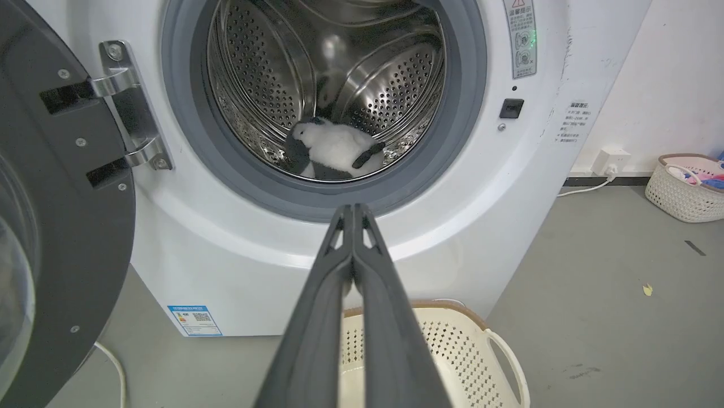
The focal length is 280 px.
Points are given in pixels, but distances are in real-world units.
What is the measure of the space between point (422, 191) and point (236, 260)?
0.289 m

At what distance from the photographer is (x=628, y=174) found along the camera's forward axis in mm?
1011

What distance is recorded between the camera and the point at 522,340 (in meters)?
0.574

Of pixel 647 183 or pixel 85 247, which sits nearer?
pixel 85 247

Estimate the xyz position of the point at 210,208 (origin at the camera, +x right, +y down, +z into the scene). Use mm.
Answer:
(-200, 15, 375)

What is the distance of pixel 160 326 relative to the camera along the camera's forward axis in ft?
1.916

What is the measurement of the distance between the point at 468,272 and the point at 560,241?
0.559m

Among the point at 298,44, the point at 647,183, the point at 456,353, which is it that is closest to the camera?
the point at 456,353

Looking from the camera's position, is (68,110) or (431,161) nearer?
(68,110)

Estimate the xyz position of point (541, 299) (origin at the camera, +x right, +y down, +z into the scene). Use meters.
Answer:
(0.445, 0.247, 0.655)

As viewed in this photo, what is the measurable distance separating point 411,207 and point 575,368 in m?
0.508

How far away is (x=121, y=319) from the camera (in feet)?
1.934

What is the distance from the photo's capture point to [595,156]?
958 mm

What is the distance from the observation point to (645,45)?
0.748 metres

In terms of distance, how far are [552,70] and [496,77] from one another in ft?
0.183

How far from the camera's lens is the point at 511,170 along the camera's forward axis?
345 millimetres

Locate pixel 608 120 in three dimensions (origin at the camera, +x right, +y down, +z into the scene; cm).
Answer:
(83.4, -25.5, 87.9)

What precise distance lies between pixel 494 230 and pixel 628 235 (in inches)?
31.21

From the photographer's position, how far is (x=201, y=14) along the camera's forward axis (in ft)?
0.806

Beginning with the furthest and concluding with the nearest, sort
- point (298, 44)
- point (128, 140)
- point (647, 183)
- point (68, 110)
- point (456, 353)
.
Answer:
point (647, 183) > point (298, 44) > point (456, 353) > point (128, 140) > point (68, 110)

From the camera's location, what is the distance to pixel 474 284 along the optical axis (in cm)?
46.8

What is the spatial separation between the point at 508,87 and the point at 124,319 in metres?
0.836

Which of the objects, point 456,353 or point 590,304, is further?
point 590,304
